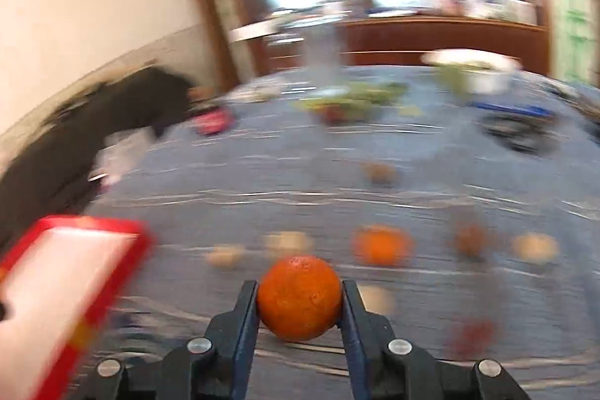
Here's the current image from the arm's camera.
How wide do my fingers need to spread to hold the small orange mandarin at [299, 295]? Answer: The width across the small orange mandarin at [299, 295] works out to 3.1 cm.
Distance of the small orange mandarin at [299, 295] from the lens? Answer: The estimated depth of the small orange mandarin at [299, 295] from the camera is 10.1 cm.
